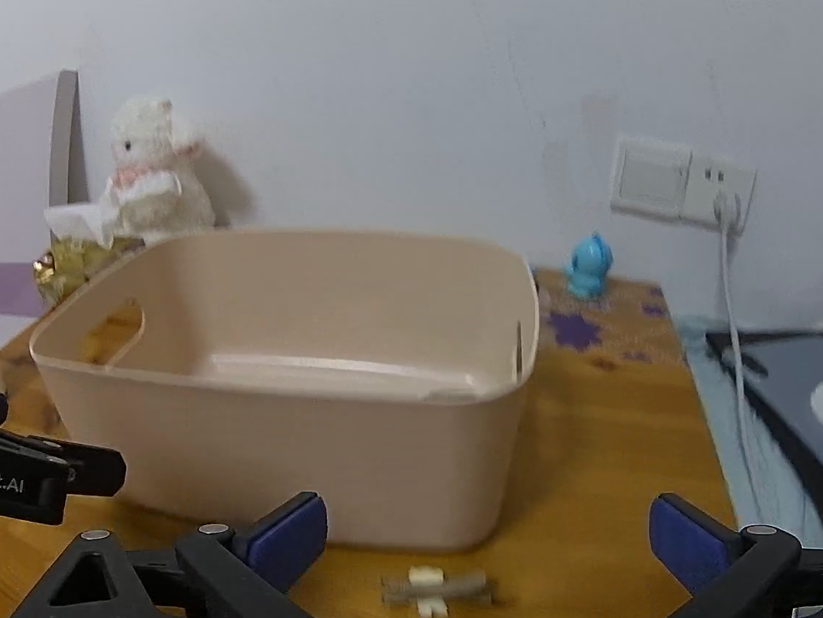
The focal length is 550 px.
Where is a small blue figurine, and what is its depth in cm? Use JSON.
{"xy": [590, 264], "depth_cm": 57.9}
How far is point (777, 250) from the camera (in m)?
0.627
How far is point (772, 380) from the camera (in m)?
0.554
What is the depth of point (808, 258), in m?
0.626
